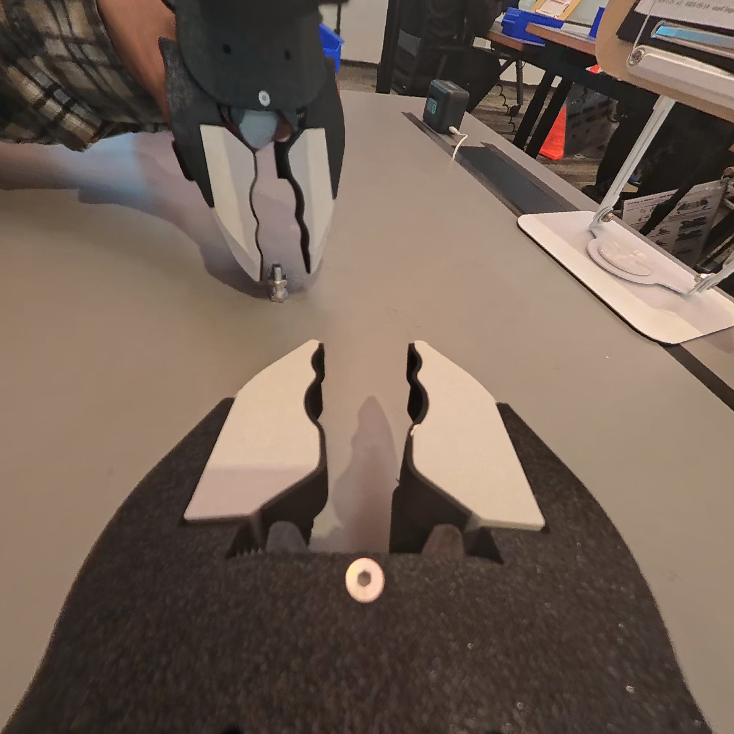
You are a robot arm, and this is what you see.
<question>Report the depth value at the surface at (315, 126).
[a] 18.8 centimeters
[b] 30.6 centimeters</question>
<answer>[a]</answer>
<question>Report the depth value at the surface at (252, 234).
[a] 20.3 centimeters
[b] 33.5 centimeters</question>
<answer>[a]</answer>
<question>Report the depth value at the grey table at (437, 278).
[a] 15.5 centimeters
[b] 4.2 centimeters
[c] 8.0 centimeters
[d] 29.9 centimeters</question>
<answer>[d]</answer>
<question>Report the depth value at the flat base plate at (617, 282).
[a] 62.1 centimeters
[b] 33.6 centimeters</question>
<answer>[b]</answer>
